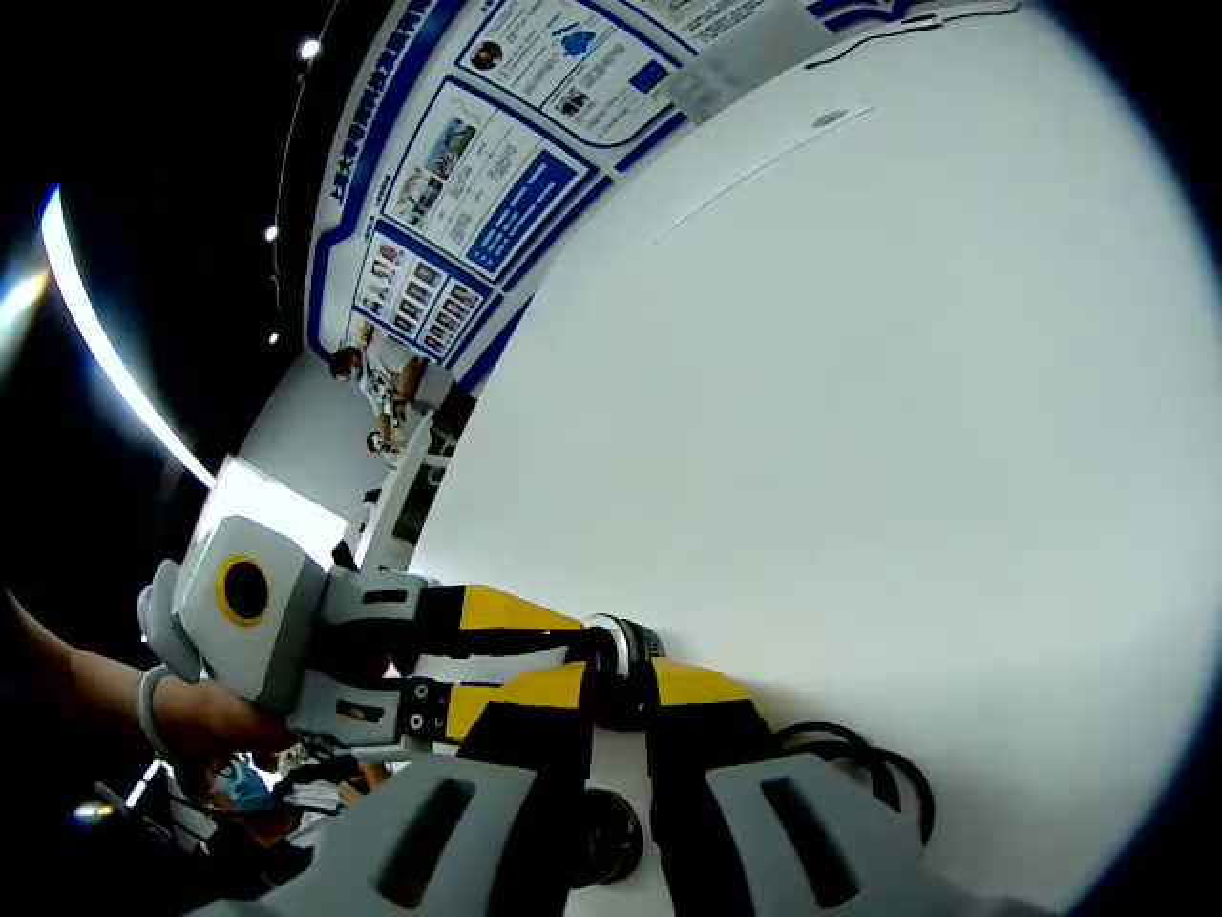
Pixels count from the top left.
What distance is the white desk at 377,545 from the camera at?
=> 67.2 in.
